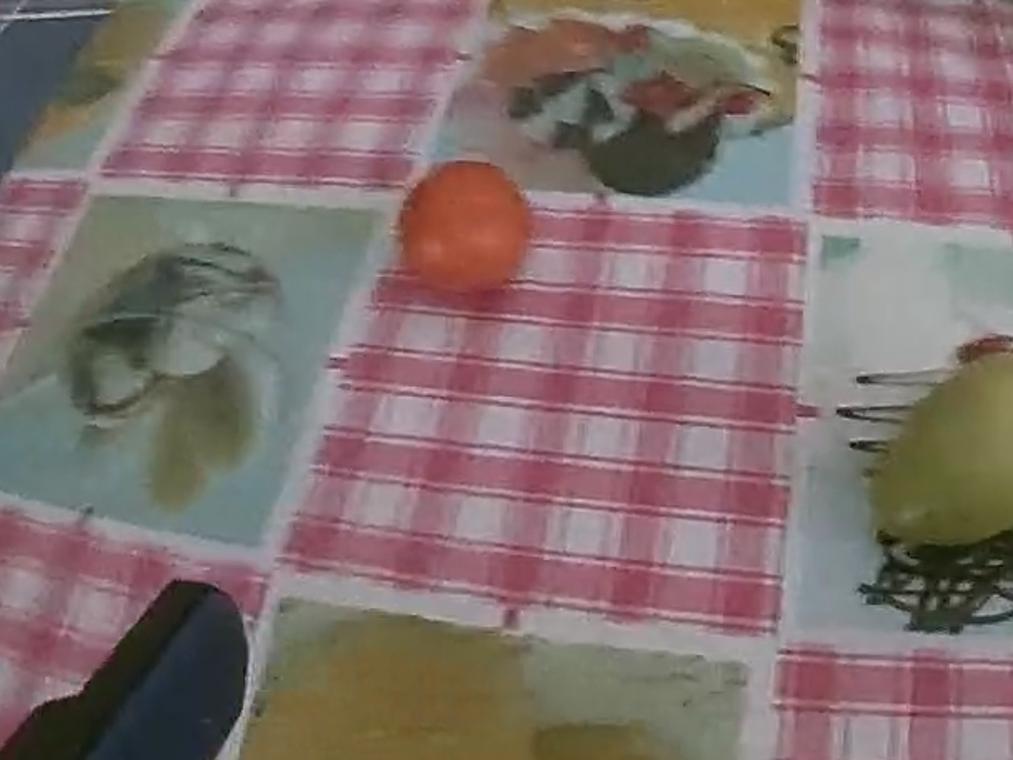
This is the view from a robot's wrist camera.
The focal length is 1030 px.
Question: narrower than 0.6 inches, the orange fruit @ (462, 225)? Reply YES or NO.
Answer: NO.

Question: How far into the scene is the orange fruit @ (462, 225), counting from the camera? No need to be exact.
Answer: Close to 11 inches.

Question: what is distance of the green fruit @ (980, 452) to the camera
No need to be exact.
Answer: Roughly 9 inches.

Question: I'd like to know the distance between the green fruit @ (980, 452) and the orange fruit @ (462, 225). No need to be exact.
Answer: It's about 6 inches.

